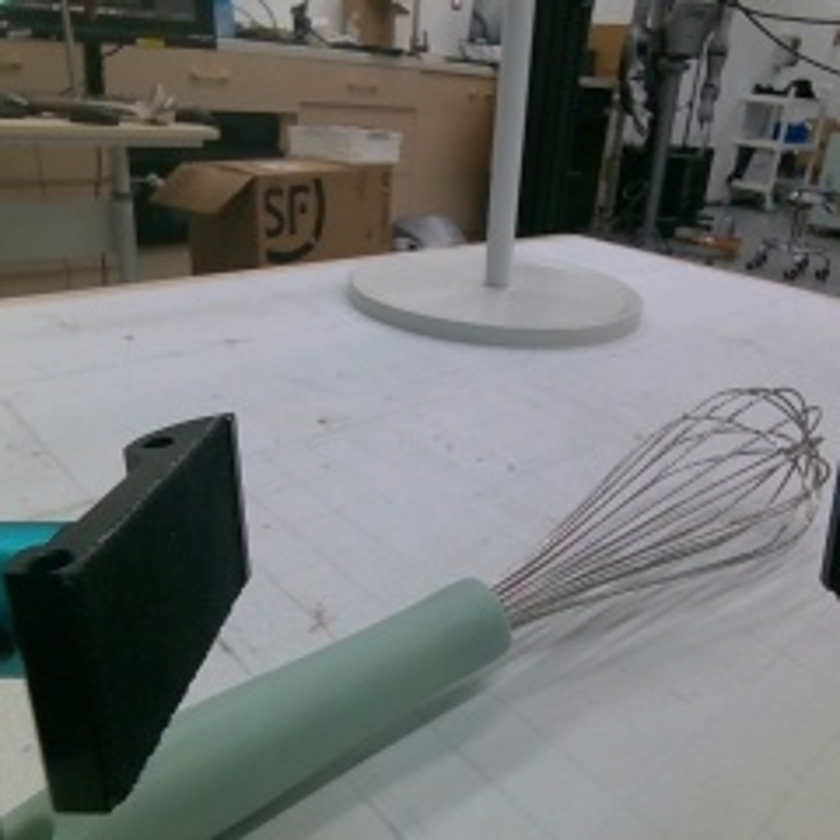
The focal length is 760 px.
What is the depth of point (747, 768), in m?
0.186
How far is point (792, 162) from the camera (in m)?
4.046
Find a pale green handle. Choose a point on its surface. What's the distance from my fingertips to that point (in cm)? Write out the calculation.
Where the fingertips would meet: pixel (527, 470), depth ≈ 11.4 cm
Pale green handle: pixel (274, 729), depth ≈ 16.2 cm
Ahead = object depth - fingertip depth = 16.2 - 11.4 = 4.8 cm
Right of the fingertips ≈ -5.0 cm
Down from the fingertips ≈ 5.9 cm
Total distance = √(ahead² + right² + down²) = √(4.8² + (-5.0)² + 5.9²) = 9.1 cm
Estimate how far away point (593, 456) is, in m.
0.337
